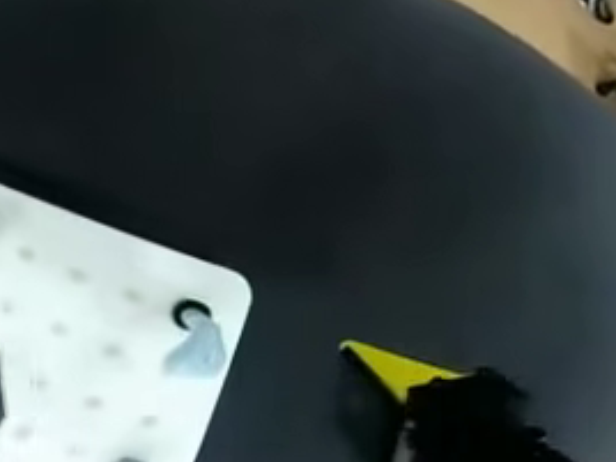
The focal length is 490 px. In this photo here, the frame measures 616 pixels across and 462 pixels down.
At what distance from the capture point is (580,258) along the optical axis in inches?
10.13

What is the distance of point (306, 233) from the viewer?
0.193 m

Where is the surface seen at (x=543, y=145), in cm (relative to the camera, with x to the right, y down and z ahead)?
(14.0, -4.4, 25.9)

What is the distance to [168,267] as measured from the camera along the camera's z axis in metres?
0.165

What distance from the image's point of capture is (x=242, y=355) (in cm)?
17.6

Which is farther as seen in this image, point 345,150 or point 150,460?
point 345,150

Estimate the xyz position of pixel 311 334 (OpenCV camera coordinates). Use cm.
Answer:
(0.2, 4.0, 18.7)

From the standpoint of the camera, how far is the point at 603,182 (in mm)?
279

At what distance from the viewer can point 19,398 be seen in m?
0.138

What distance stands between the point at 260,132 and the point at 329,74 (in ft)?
0.149

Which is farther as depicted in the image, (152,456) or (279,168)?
(279,168)

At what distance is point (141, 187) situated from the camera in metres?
0.171

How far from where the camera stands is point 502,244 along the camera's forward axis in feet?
0.763

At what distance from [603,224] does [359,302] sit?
0.621ft

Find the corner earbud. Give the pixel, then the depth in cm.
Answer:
(196, 343), 13.3 cm

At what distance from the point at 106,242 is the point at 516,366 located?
20.0 cm

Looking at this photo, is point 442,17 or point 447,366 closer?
point 447,366

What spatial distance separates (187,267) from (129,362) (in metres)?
0.039
